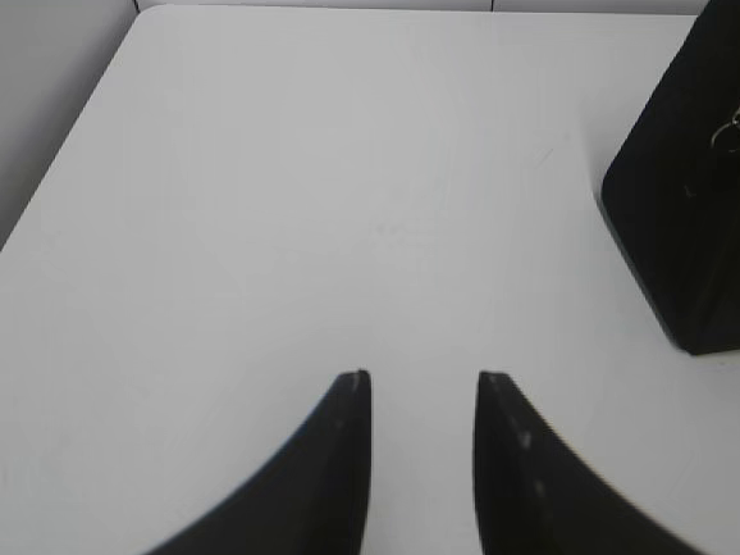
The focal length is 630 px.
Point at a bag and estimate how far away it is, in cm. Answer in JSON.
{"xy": [709, 194], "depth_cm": 35.3}
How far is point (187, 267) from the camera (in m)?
0.41
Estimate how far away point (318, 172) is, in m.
0.48
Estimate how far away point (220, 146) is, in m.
0.50
